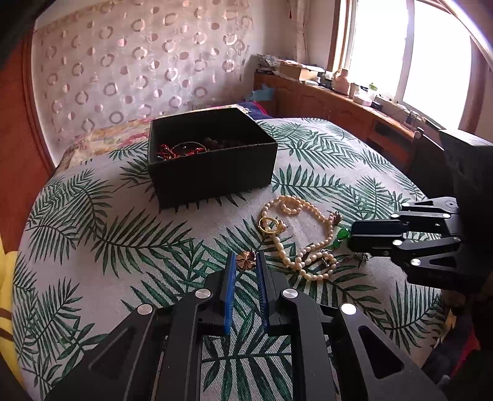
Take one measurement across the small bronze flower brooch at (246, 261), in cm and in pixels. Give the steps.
Real span ≈ 1.7 cm
Endpoints: (246, 250), (246, 270)
Span in the image = 270 − 250 = 20 px
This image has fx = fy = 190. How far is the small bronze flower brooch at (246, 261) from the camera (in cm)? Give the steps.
Distance from the camera = focal length × real span / span in the image = 190 × 1.7 / 20 = 16.1 cm
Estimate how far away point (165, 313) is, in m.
0.068
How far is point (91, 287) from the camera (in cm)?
11.5
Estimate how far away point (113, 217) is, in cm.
17.2
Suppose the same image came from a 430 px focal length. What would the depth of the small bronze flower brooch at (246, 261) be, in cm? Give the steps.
Distance from the camera = focal length × real span / span in the image = 430 × 1.7 / 20 = 36.5 cm
